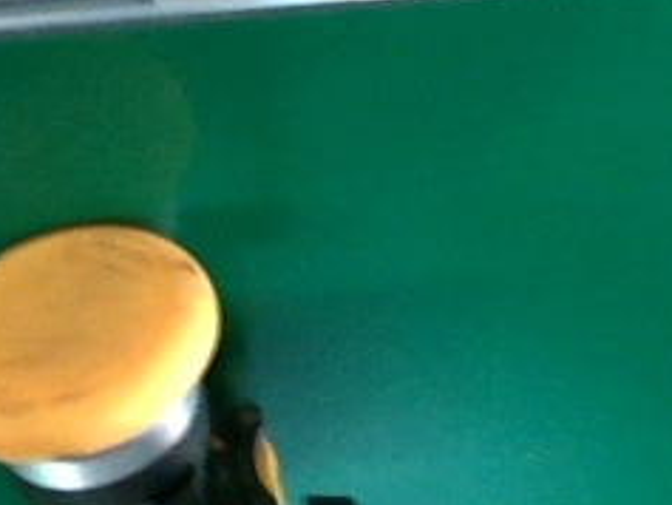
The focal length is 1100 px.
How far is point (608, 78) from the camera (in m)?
0.148
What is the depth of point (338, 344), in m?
0.168
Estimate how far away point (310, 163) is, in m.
0.152
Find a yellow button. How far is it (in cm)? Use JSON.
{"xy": [86, 330], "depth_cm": 14.9}
